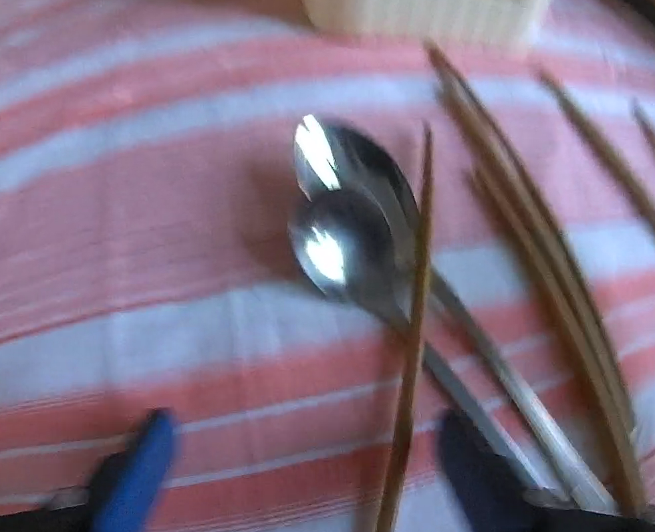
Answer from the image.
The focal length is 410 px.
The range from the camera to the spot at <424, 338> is 0.144 meters.
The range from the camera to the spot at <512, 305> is 0.153 meters.
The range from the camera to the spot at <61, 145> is 0.179 meters.
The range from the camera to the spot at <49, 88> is 0.202 meters.
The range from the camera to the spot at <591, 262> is 0.167 meters.
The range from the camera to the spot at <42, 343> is 0.130 meters.
